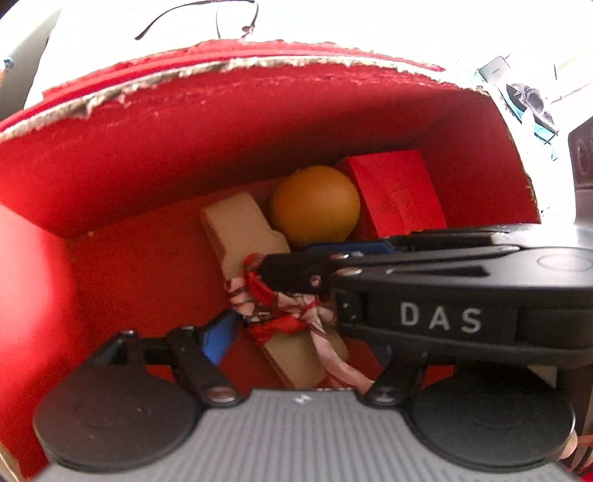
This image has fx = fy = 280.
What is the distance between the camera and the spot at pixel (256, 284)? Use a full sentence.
In camera coordinates, the spot at pixel (256, 284) has a depth of 14.4 centimeters.
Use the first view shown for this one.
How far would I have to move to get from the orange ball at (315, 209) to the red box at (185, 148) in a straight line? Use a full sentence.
The distance from the orange ball at (315, 209) to the red box at (185, 148) is 8.3 centimeters.
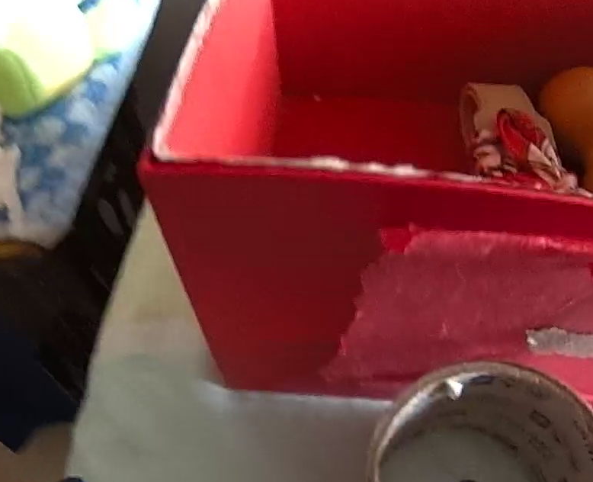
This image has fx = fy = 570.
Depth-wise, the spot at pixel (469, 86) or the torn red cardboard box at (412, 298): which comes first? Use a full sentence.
Of the spot at pixel (469, 86) and the torn red cardboard box at (412, 298), the shallower in depth is the torn red cardboard box at (412, 298).
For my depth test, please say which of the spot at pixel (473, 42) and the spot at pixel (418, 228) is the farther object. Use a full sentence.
Between the spot at pixel (473, 42) and the spot at pixel (418, 228), the one lying at greater depth is the spot at pixel (473, 42).
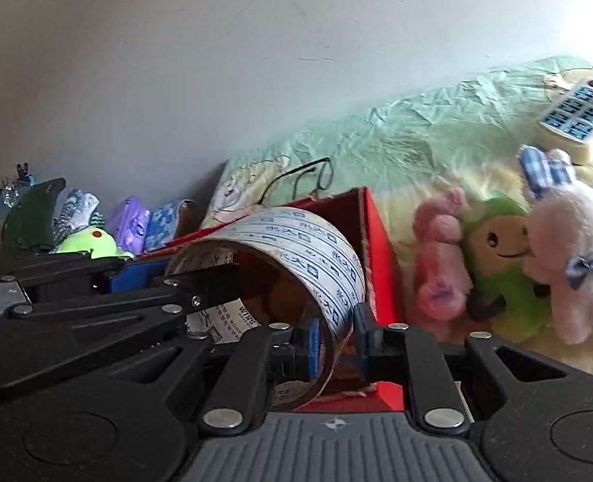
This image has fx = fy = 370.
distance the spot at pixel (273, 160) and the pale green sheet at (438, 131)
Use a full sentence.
The vector from the spot at pixel (273, 160) to the pale green sheet at (438, 131) has a length of 31.0 centimeters.
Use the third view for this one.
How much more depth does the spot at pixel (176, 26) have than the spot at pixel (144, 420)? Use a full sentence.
Behind the spot at pixel (144, 420), at a greater camera distance, sits the spot at pixel (176, 26), by 53.6 centimeters.
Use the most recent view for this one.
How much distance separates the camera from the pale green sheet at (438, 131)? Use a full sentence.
The camera sees the pale green sheet at (438, 131) at a depth of 54.4 centimeters.
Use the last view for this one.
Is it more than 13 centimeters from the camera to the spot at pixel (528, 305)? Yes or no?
Yes
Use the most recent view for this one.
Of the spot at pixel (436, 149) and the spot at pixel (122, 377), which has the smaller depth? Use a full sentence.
Of the two, the spot at pixel (436, 149) and the spot at pixel (122, 377), the one nearest the camera is the spot at pixel (122, 377).
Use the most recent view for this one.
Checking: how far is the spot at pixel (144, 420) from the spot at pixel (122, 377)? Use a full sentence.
The vector from the spot at pixel (144, 420) to the spot at pixel (122, 377) has a length of 1.9 centimeters.
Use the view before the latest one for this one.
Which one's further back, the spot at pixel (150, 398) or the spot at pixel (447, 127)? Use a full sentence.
Looking at the spot at pixel (150, 398) and the spot at pixel (447, 127), the one further back is the spot at pixel (447, 127).
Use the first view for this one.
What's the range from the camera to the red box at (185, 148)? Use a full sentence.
From the lens, the red box at (185, 148) is about 11.2 centimeters away.
